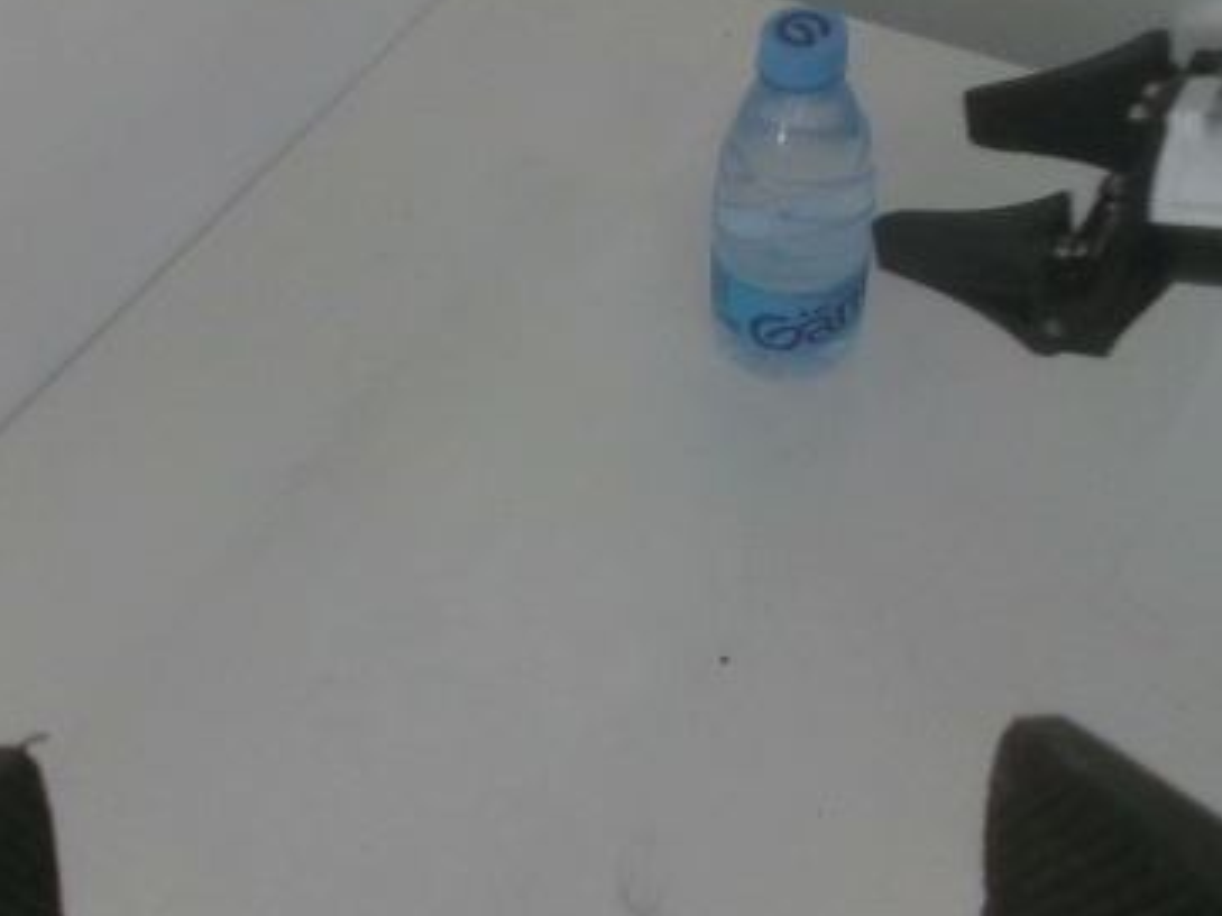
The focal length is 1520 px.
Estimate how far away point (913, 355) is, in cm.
66.4
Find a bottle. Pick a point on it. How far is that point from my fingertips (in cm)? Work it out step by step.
Where the fingertips would meet: at (532, 828), depth ≈ 11.9 cm
Bottle: at (796, 186), depth ≈ 58.0 cm
Ahead = object depth - fingertip depth = 58.0 - 11.9 = 46.1 cm
Right of the fingertips ≈ 11.5 cm
Down from the fingertips ≈ -13.4 cm
Distance = sqrt(ahead^2 + right^2 + down^2) = sqrt(46.1^2 + 11.5^2 + (-13.4)^2) = 49.4 cm
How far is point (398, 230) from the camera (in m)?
0.758
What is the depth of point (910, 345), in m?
0.669
